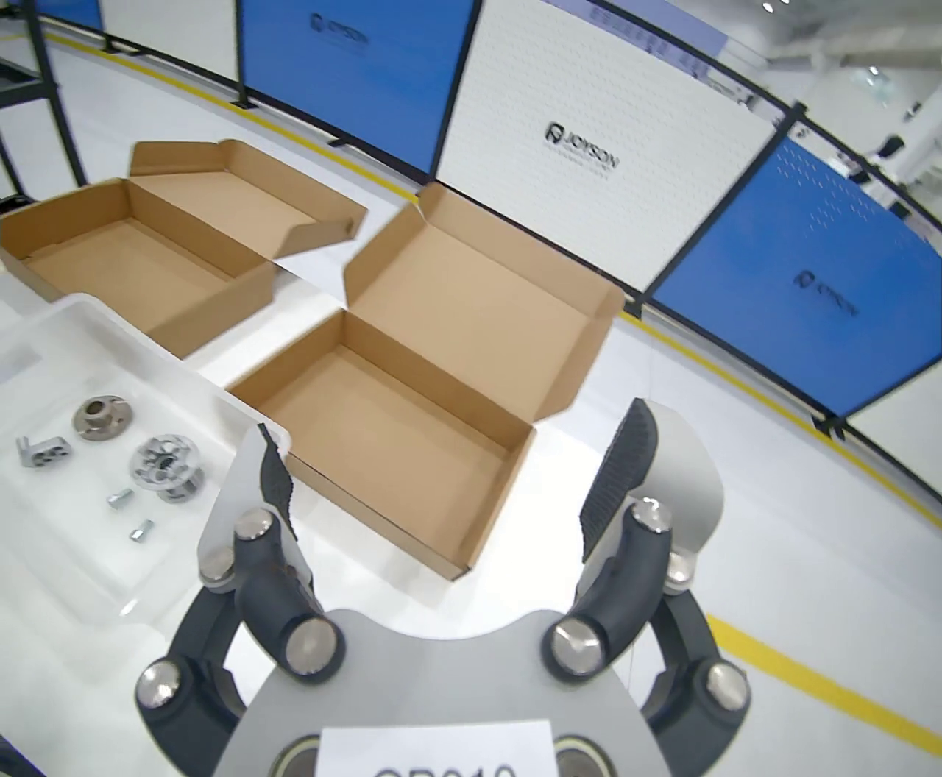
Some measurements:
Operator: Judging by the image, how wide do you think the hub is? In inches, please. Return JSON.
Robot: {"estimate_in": 2.7}
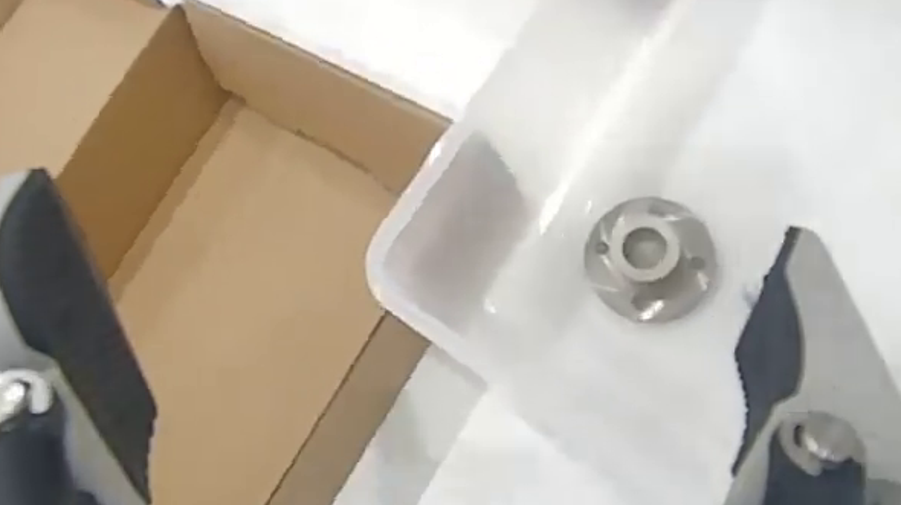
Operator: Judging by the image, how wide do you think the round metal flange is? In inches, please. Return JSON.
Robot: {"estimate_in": 2.2}
